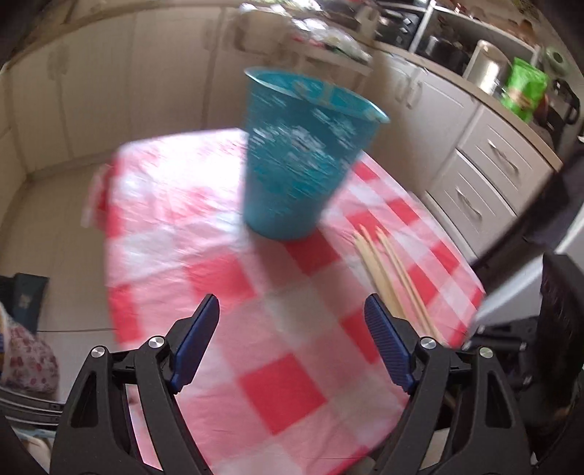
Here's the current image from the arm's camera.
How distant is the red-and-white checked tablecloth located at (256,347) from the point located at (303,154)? 6.4 inches
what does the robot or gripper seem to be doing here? It looks like it's reaching for the thin sticks on the table, possibly to put them in the teal container.
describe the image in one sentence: A wrist-camera view of a kitchen with a red-and-white checked cloth on a table, a teal bucket-like container standing on it, a few thin light-colored sticks beside it, and black gripper parts along the bottom and right edges.
